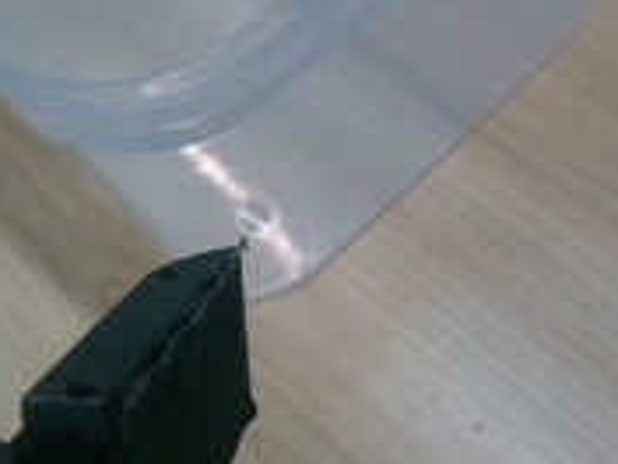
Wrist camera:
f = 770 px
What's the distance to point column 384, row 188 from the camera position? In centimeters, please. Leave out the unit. 24.1
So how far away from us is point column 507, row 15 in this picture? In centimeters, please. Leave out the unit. 26.2
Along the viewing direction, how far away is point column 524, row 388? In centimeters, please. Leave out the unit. 20.5
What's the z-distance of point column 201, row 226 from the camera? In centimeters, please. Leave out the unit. 24.6
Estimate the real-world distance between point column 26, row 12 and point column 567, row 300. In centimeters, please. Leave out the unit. 21.9
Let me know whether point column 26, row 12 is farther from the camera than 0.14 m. Yes.
